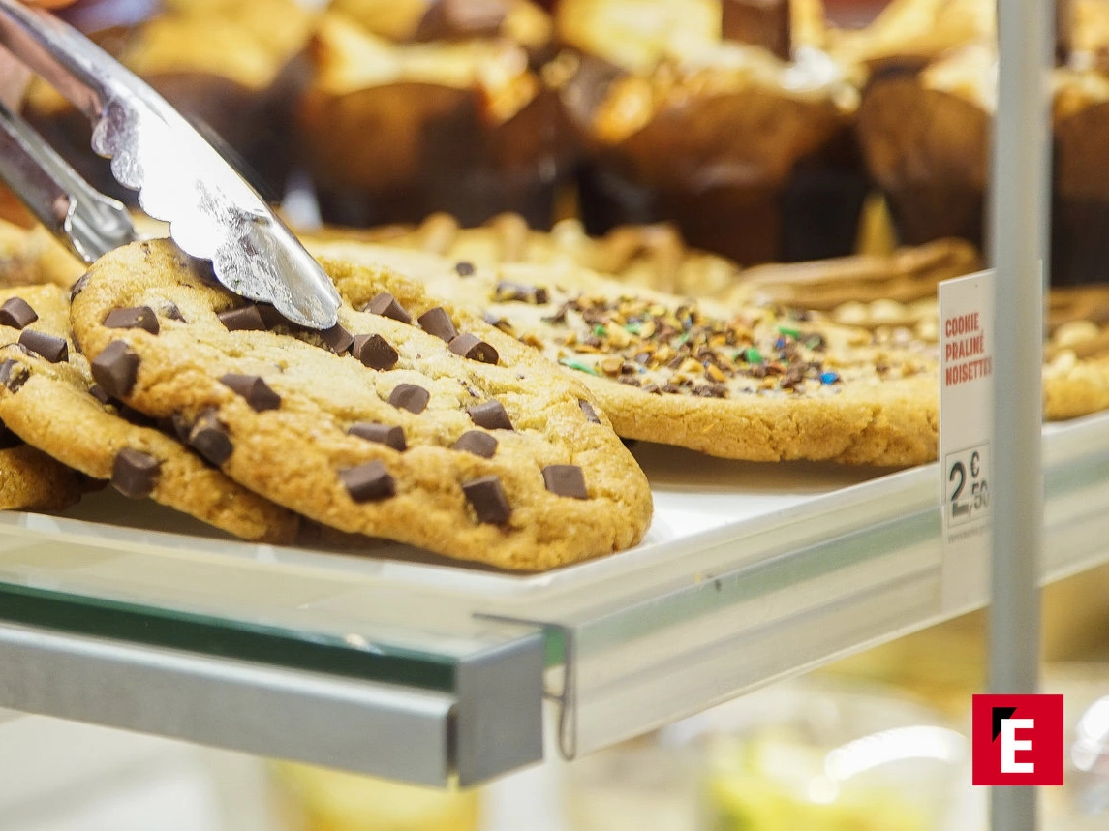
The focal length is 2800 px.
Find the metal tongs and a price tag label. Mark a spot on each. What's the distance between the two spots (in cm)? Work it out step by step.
Metal tongs: pixel (94, 91), depth ≈ 50.4 cm
Price tag label: pixel (967, 434), depth ≈ 47.8 cm
Difference in the image plane ≈ 16.1 cm
Depth difference = 50.4 − 47.8 = 2.6 cm
Distance = √(difference in the image plane² + depth difference²) = √(16.1² + 2.6²) = 16.3 cm
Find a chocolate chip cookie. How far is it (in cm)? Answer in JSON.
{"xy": [367, 410], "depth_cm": 44.0}
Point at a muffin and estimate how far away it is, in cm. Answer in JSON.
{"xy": [712, 111], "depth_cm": 62.8}
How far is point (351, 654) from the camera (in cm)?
41.3
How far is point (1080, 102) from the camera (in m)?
0.578
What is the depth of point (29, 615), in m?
0.444
